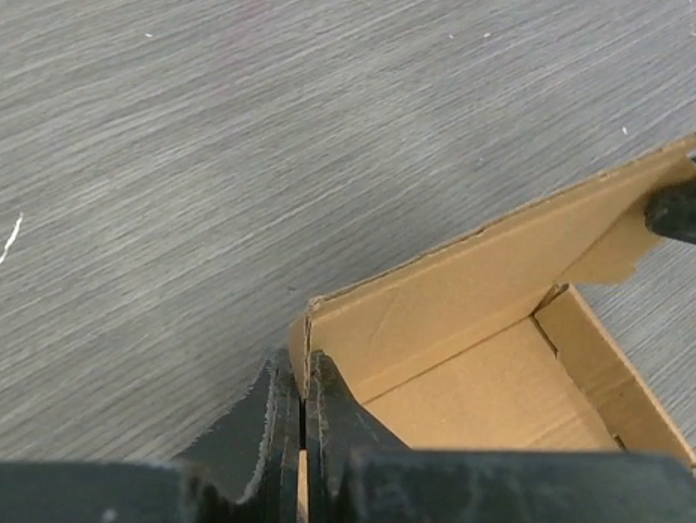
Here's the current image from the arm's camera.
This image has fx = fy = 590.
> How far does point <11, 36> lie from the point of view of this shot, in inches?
about 9.8 inches
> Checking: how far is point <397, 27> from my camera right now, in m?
about 0.308 meters
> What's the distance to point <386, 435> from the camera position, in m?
about 0.090 meters
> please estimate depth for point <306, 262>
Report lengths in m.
about 0.255 meters
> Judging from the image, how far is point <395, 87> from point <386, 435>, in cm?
about 23.6 centimeters
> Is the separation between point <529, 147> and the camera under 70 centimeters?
yes
